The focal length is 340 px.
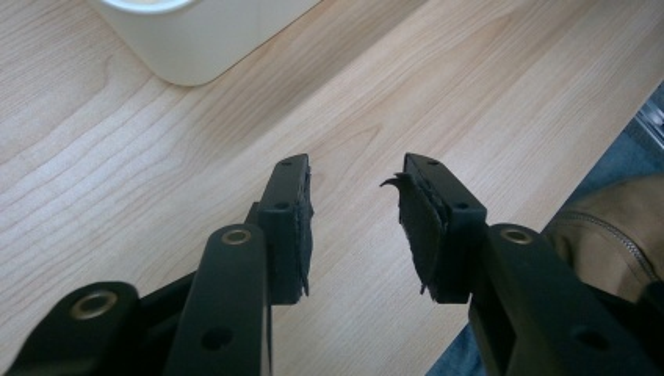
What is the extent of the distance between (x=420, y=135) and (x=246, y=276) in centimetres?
18.4

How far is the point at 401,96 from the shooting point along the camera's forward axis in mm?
225

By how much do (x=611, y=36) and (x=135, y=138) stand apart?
1.176 ft

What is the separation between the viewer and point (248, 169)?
0.197 meters

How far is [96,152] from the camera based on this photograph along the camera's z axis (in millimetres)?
183

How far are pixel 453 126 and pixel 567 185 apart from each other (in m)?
0.095

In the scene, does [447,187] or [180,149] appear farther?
[180,149]

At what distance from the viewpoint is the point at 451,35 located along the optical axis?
242 mm

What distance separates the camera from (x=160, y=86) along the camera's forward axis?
7.71 inches

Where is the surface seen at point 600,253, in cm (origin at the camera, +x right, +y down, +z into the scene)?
(20.1, 4.9, 25.3)

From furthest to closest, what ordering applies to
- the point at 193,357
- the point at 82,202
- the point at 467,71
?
the point at 467,71, the point at 82,202, the point at 193,357

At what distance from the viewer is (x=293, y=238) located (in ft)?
0.265

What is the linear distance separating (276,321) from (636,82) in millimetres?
327

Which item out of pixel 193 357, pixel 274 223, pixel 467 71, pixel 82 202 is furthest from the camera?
pixel 467 71

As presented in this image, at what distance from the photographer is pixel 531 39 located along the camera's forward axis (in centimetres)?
25.5

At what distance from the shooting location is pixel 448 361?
0.271m

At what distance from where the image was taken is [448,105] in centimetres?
23.1

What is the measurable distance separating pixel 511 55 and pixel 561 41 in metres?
0.050

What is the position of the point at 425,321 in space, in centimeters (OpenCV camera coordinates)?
(5.6, 8.0, 20.2)

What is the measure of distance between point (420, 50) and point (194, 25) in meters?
0.152

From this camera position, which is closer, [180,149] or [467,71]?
[180,149]

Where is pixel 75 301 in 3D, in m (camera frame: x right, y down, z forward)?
(-0.043, 0.019, 0.057)

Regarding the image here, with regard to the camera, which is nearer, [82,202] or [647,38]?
[82,202]
